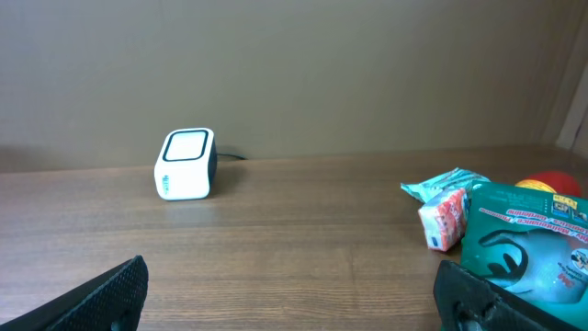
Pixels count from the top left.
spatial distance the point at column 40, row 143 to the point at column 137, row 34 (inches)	13
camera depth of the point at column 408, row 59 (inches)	22
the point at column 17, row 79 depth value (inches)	23
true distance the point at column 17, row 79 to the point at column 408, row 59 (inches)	30
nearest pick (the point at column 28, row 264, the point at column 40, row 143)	point at column 28, row 264
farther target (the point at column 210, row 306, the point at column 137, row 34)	point at column 137, row 34
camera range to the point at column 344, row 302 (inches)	12
